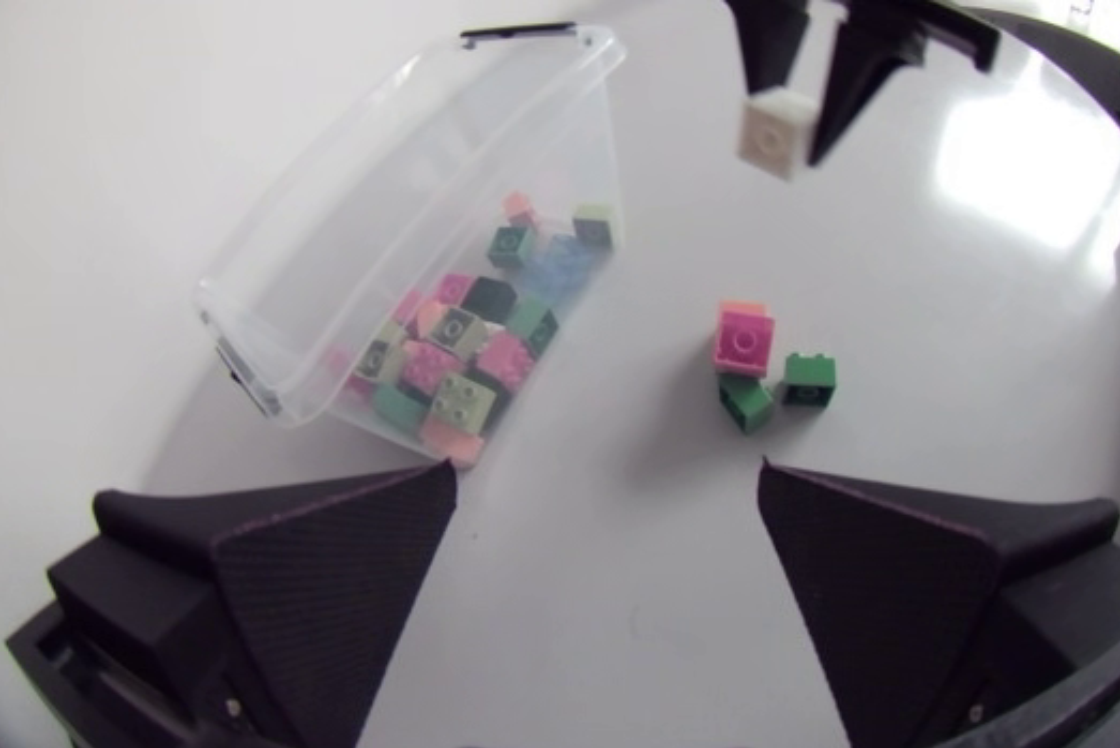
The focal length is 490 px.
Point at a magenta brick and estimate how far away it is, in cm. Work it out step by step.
Location: (742, 331)
Edge pixels: (715, 340), (770, 348)
Apparent span = sqrt((770 - 715)**2 + (348 - 340)**2) = 56 px
True span ~ 3.3 cm
Distance = focal length * true span / apparent span = 490 * 3.3 / 56 = 28.9 cm
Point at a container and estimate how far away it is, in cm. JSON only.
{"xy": [384, 307], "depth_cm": 18.4}
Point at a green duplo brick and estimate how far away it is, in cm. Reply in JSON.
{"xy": [746, 399], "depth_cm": 27.1}
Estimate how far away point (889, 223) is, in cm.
34.6
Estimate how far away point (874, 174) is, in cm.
37.7
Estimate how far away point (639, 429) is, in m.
0.312
